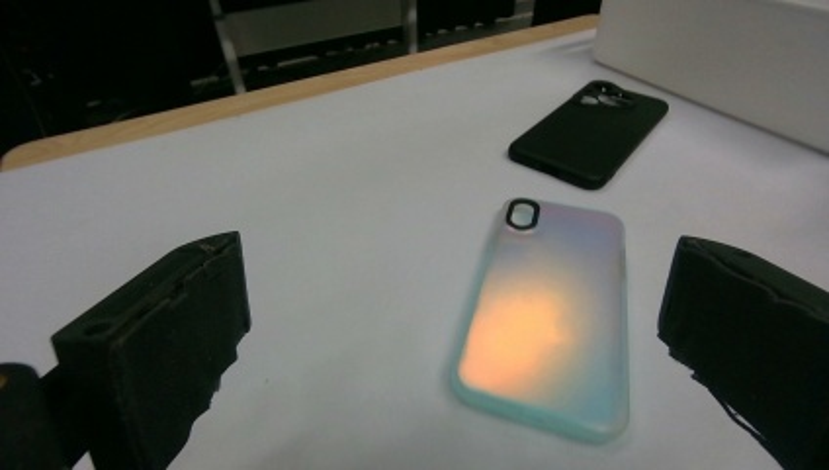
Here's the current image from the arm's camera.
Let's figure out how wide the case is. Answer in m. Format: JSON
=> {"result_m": 0.078}
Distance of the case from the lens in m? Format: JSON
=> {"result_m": 0.216}
